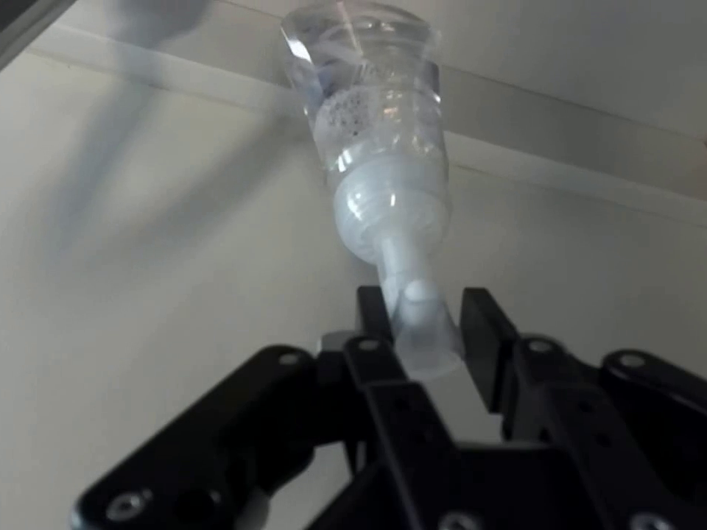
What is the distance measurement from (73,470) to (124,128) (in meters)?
0.21

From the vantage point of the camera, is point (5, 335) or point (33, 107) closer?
point (5, 335)

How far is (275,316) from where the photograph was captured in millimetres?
255

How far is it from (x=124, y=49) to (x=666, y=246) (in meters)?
0.39

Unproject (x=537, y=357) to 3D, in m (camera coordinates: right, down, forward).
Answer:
(0.042, 0.021, 0.126)

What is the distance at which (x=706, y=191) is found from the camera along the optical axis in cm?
43.1

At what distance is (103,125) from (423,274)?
0.24m

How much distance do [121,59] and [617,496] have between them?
365 mm

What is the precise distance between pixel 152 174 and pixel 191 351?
0.12m

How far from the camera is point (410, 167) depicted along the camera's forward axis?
196 millimetres

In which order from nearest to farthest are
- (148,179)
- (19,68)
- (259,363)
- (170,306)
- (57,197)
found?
(259,363) → (170,306) → (57,197) → (148,179) → (19,68)

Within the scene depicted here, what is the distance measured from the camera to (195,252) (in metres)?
0.27

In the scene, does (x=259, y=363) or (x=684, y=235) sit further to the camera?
(x=684, y=235)

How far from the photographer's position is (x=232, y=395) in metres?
0.10

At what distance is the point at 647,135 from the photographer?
0.47m

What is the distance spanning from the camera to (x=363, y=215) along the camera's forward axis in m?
0.19

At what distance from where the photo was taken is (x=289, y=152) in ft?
1.14

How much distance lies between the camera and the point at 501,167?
0.40 metres

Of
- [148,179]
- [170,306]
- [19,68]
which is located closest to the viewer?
[170,306]

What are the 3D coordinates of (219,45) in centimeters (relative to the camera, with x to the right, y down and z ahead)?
(-9.3, -15.3, 37.1)

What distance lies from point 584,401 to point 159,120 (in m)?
0.30

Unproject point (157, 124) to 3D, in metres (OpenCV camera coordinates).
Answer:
(-0.121, -0.087, 0.329)

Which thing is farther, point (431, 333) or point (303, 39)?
point (303, 39)
